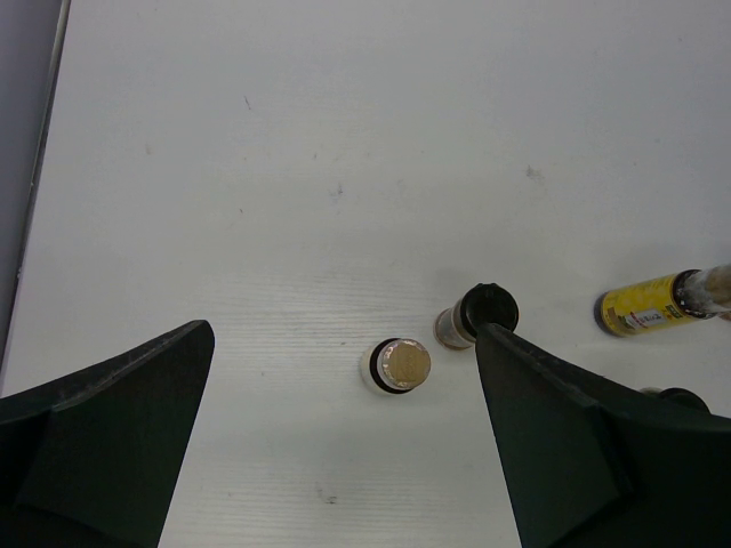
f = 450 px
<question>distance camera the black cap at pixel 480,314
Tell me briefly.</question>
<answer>Along the camera's viewing axis, the black cap at pixel 480,314 is 0.302 metres out.</answer>
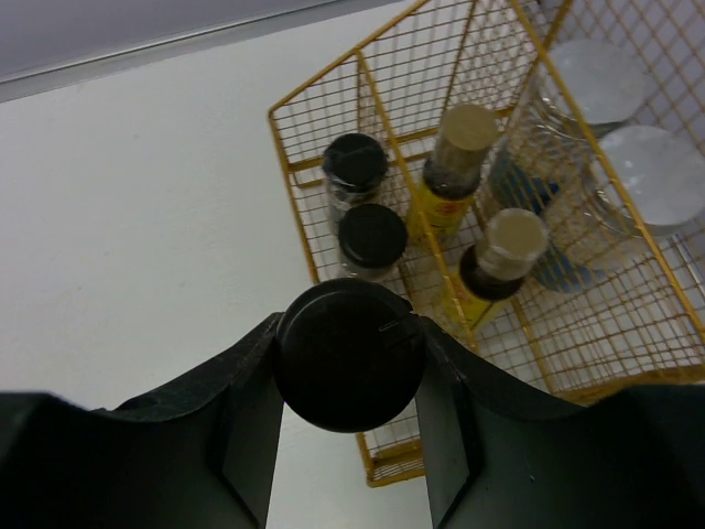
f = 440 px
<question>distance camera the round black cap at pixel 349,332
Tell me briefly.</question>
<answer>Along the camera's viewing axis, the round black cap at pixel 349,332 is 0.118 metres out.</answer>
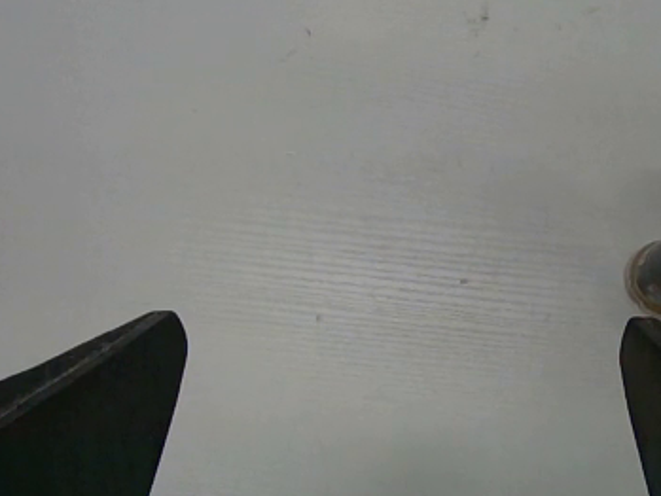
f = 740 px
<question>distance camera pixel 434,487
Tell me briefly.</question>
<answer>Along the camera's viewing axis, pixel 434,487 is 0.351 metres out.</answer>
